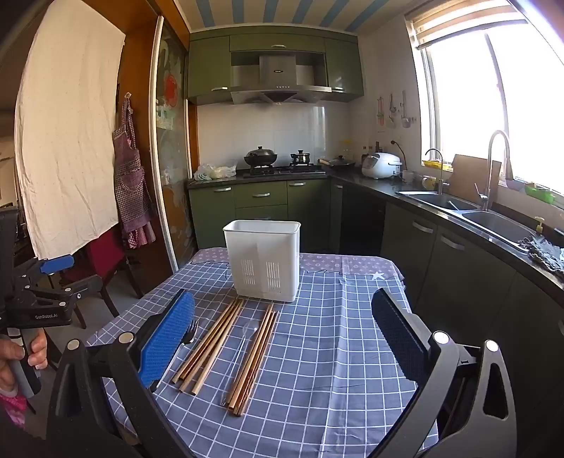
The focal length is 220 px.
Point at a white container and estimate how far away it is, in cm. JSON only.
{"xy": [263, 250], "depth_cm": 39.9}
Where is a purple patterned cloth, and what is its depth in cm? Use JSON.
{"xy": [374, 266], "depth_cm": 54.4}
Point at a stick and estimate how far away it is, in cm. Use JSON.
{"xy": [245, 367], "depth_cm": 28.1}
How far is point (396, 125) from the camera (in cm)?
154.5
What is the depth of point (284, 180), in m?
1.858
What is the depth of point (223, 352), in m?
0.312
